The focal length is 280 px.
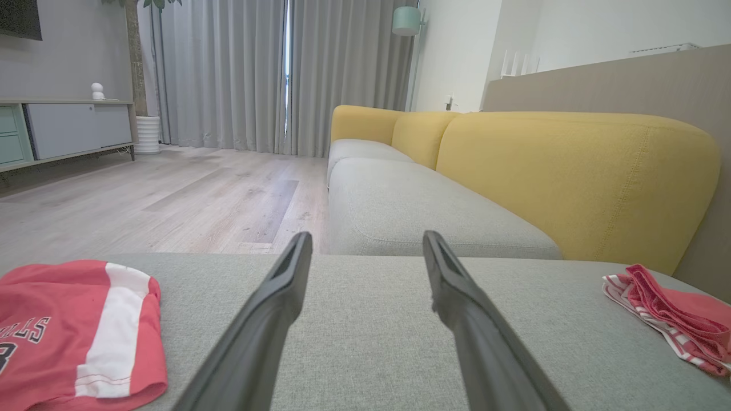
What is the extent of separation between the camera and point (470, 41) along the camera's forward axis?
1.96 m

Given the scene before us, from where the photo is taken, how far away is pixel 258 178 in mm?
2270

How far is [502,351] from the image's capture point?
61 mm

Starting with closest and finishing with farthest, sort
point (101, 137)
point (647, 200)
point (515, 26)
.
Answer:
1. point (647, 200)
2. point (515, 26)
3. point (101, 137)

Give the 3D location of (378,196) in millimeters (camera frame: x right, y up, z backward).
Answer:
(38, 65, -835)

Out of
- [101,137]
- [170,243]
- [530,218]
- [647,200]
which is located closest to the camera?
[647,200]

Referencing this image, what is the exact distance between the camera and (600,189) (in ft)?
2.19

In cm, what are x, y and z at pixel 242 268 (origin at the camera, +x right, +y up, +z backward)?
(-16.9, -6.9, -37.9)

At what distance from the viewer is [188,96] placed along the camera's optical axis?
3176mm

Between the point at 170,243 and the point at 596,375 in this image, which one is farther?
the point at 170,243

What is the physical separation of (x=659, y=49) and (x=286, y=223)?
1765 millimetres

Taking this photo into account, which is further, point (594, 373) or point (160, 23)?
point (160, 23)

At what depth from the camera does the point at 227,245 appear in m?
1.18

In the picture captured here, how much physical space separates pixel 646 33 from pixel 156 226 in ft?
7.41

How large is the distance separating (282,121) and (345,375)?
141.66 inches

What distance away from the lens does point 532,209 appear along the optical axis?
2.864ft

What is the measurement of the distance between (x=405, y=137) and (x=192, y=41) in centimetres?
270.2

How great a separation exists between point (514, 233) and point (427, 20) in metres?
3.08

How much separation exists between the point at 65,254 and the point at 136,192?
80.5 centimetres

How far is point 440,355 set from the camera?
0.26 meters

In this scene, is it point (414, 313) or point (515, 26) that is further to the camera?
point (515, 26)

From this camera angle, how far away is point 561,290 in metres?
0.40

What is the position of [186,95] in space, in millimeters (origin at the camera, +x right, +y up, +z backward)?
(-2084, 1432, -3164)
